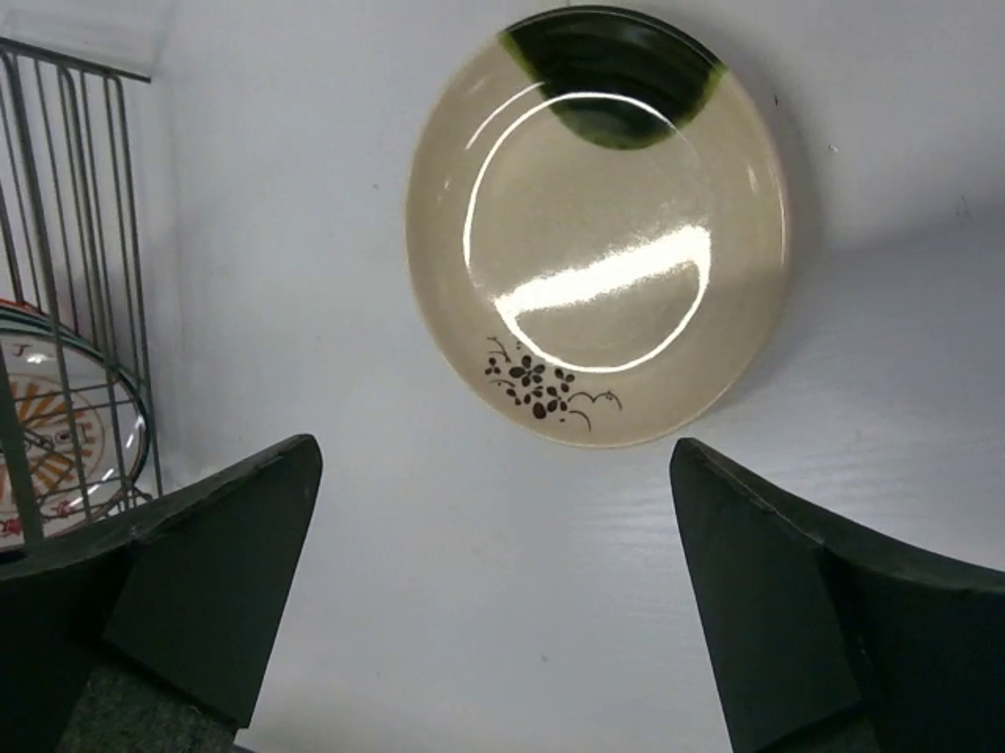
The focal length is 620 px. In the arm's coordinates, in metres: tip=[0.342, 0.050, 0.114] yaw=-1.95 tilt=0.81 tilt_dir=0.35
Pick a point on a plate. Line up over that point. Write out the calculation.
Plate: at (599, 218)
Where the gripper would land: (655, 361)
Offset right in the image ≈ -0.025 m
Offset up in the image ≈ 0.049 m
Image right, in the arm's axes = (cos(yaw), sin(yaw)) = (cos(-1.95), sin(-1.95)) = (-0.370, -0.929)
Image up, in the arm's axes = (-sin(yaw), cos(yaw)) = (0.929, -0.370)
Move = offset right · image right + offset up · image up = -0.025 · (-0.370, -0.929) + 0.049 · (0.929, -0.370) = (0.055, 0.005) m
Goal = tip + move = (0.342, 0.050) + (0.055, 0.005) = (0.397, 0.055) m
Length of the move = √(0.055² + 0.005²) = 0.055 m
Lined up already (within 0.02 m)? 0.055 ≥ 0.02, so no
